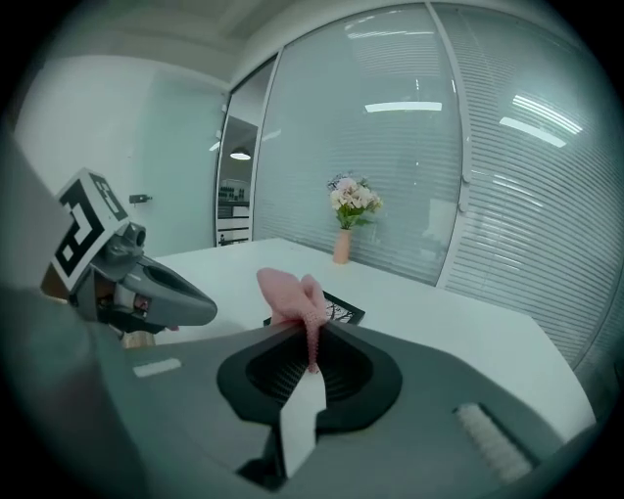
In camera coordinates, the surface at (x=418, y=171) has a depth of 39 cm.
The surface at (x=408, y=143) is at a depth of 39 cm.
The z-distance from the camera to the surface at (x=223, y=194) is 172 cm.
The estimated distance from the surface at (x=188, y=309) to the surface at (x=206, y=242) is 183 cm.
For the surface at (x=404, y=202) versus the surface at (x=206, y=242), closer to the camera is the surface at (x=404, y=202).
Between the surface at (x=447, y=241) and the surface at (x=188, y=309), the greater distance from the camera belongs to the surface at (x=447, y=241).
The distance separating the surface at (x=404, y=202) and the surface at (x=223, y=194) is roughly 203 cm.
